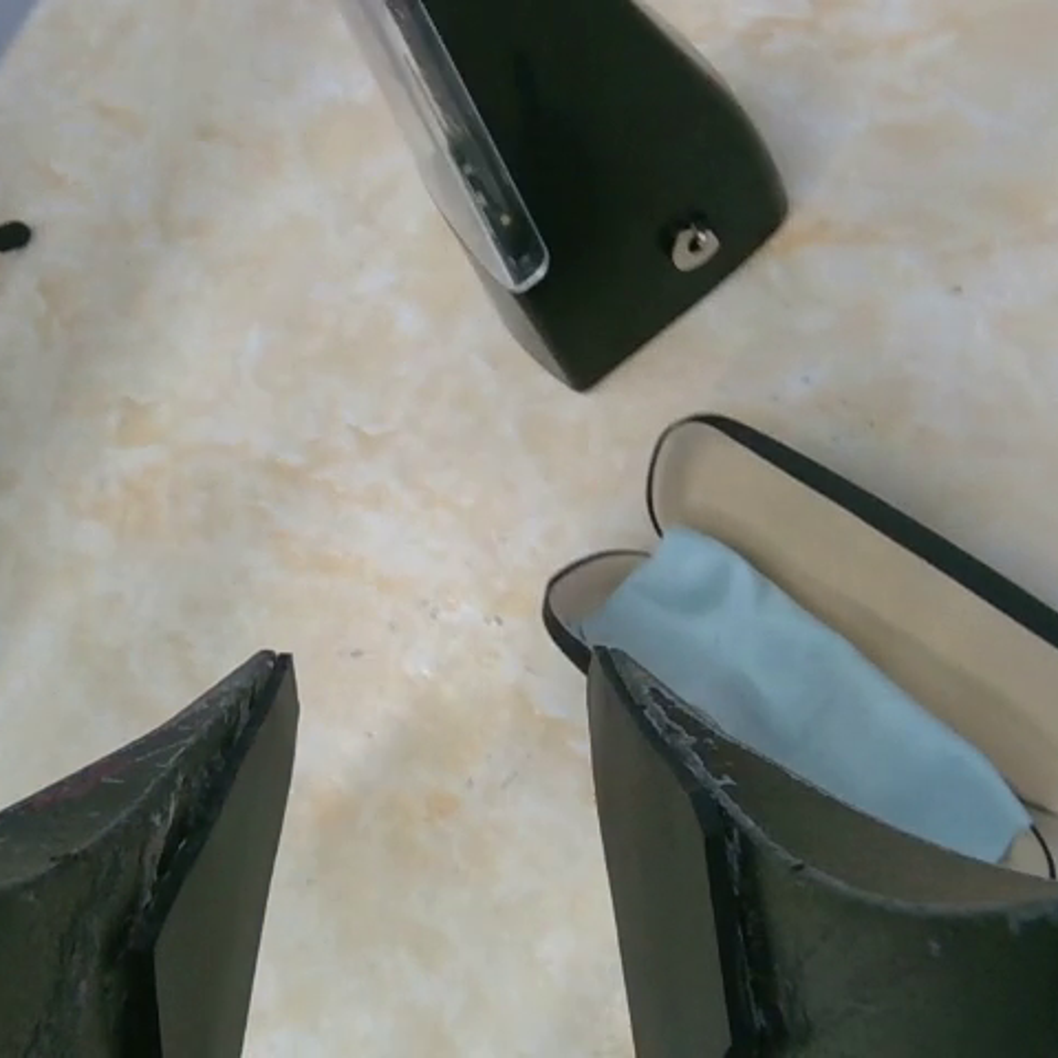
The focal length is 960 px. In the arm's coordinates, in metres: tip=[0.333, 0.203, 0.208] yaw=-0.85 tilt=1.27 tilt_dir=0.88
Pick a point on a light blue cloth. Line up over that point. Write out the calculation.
Light blue cloth: pixel (695, 618)
Going straight down, the gripper lands at: (713, 784)
Gap right in the image ~ 0.002 m
Gap up in the image ~ 0.050 m
Image right, in the arm's axes = (cos(yaw), sin(yaw)) = (cos(-0.85), sin(-0.85)) = (0.660, -0.751)
Image up, in the arm's axes = (-sin(yaw), cos(yaw)) = (0.751, 0.660)
Move = gap right * image right + gap up * image up = 0.002 * (0.660, -0.751) + 0.050 * (0.751, 0.660) = (0.039, 0.031) m
Target = tip + move = (0.333, 0.203) + (0.039, 0.031) = (0.372, 0.234) m
Distance to move = sqrt(0.039**2 + 0.031**2) = 0.050 m
Lined up before moving (within 0.02 m)? 0.050 >= 0.02, so no
